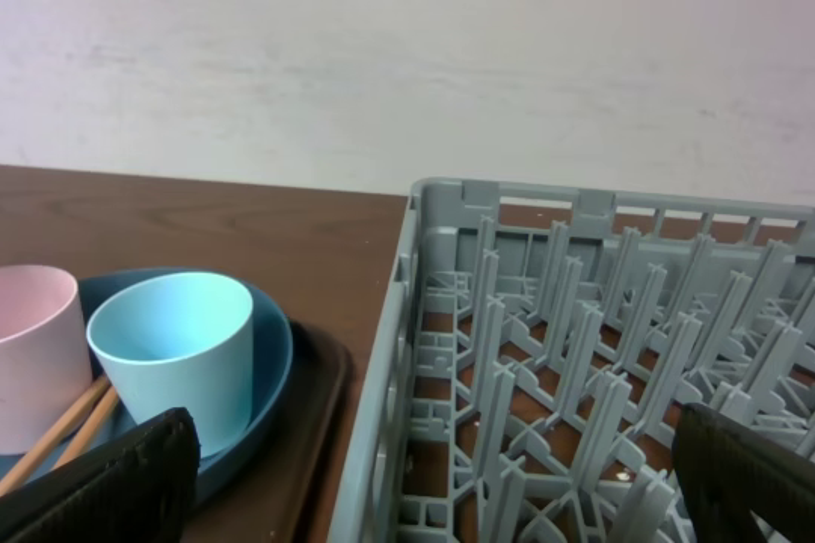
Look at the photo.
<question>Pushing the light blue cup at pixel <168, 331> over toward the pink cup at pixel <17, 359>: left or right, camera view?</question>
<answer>Left</answer>
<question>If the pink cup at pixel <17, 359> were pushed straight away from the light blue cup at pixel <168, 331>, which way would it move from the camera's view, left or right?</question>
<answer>Left</answer>
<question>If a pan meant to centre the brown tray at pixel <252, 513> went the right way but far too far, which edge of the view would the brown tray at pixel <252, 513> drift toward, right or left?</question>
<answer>Right</answer>
